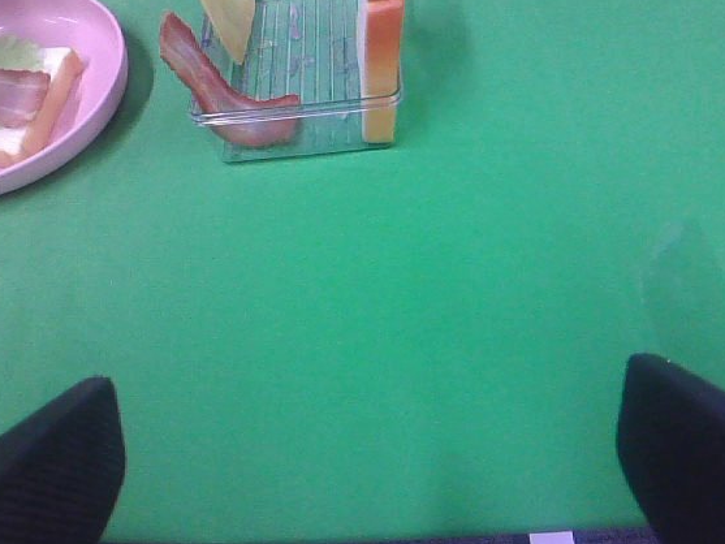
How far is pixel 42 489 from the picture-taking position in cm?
9.5

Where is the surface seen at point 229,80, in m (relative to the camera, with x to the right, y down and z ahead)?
(-0.097, -0.140, 0.471)

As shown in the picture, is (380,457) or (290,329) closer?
(380,457)

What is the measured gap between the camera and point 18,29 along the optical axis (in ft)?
1.702

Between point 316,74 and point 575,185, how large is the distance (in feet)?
0.657

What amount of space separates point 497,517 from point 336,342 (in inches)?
4.65

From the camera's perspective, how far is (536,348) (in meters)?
0.346

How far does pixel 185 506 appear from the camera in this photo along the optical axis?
0.323 meters

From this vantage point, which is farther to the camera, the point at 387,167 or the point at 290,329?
the point at 387,167

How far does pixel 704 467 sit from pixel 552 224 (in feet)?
0.987

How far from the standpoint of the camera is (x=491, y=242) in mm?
382

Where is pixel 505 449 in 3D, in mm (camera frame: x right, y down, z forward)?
(69, 86, 322)

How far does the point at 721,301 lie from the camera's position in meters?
0.350

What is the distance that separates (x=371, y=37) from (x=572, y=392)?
214mm

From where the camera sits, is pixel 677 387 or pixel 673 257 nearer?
pixel 677 387

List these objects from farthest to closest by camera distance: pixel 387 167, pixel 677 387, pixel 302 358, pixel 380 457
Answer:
pixel 387 167
pixel 302 358
pixel 380 457
pixel 677 387

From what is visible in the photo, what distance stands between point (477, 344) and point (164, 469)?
0.172m

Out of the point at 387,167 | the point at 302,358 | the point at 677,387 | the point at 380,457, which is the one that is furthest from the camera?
the point at 387,167

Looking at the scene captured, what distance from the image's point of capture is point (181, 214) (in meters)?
0.416

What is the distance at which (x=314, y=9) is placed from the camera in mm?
508

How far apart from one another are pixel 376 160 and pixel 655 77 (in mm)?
197

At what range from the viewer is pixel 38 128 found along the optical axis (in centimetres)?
44.3

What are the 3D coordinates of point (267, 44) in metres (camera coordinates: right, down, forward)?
(-0.073, -0.173, 0.491)
